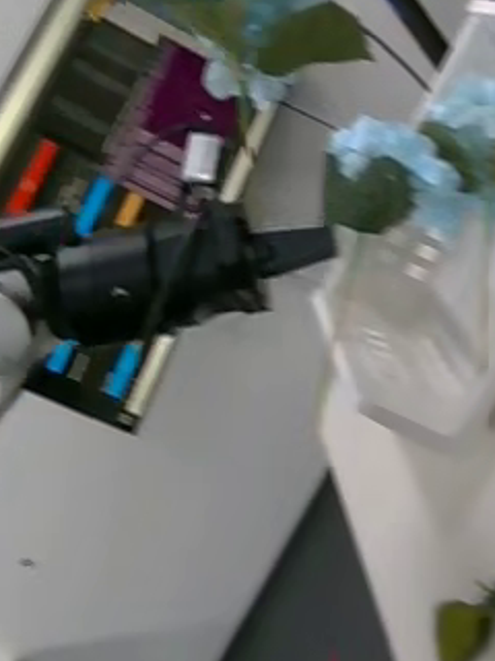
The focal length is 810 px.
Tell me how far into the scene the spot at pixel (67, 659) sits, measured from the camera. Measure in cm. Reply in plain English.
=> Relative to the camera, the spot at pixel (67, 659) sits at a depth of 306.0 cm.
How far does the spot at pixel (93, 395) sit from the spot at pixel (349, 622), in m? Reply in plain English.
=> Measured in 3D, the distance from the spot at pixel (349, 622) to the spot at pixel (93, 395) is 1.035 m.
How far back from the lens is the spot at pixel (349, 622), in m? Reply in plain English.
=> From the lens, the spot at pixel (349, 622) is about 2.388 m away.
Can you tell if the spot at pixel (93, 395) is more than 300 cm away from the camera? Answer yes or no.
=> No.
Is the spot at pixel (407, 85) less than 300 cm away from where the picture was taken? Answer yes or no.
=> Yes.
